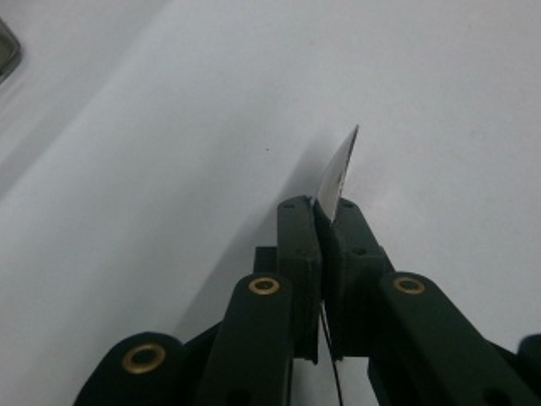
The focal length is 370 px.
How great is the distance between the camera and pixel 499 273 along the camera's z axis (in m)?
0.12

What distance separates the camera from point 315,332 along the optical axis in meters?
0.08

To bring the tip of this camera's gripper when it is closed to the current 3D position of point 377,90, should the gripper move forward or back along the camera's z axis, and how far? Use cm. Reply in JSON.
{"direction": "forward", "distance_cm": 2.7}

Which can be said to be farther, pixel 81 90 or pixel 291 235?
pixel 81 90

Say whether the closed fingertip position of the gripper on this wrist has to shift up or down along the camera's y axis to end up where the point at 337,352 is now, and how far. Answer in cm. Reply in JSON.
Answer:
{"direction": "down", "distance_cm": 2.5}

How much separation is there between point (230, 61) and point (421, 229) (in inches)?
3.69

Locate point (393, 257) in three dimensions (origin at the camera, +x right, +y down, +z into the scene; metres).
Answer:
(0.040, 0.018, 0.118)

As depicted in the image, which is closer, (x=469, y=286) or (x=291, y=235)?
(x=291, y=235)

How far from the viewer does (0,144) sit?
0.418 ft

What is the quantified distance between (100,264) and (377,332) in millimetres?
86

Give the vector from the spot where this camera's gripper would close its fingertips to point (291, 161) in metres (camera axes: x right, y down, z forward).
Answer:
(-0.005, -0.022, 0.015)

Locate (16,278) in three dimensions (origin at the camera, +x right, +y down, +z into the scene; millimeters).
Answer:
(-77, 23, 113)

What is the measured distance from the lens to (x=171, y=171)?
0.13m

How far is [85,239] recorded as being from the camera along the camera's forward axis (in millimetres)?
117

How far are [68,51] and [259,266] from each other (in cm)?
11.8

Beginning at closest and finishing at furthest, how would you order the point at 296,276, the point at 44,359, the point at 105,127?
the point at 296,276 → the point at 44,359 → the point at 105,127

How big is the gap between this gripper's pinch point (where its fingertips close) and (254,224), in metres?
0.02

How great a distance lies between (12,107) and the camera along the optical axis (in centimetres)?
13.3

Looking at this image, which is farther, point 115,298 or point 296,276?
point 115,298

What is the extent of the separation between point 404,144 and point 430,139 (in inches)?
0.40

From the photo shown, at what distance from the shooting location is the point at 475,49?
14.8 centimetres

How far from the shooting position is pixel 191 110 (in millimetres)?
134

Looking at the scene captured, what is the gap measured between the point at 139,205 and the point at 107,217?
11 mm

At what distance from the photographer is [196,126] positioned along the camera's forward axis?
0.13 metres

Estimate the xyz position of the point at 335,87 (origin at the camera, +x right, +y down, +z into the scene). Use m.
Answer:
(0.025, -0.044, 0.140)

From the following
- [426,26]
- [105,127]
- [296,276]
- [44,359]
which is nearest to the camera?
[296,276]
